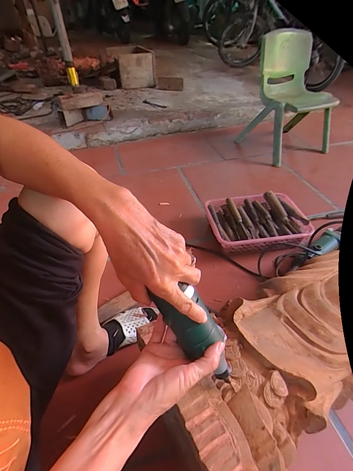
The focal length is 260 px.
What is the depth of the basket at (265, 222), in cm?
89.7
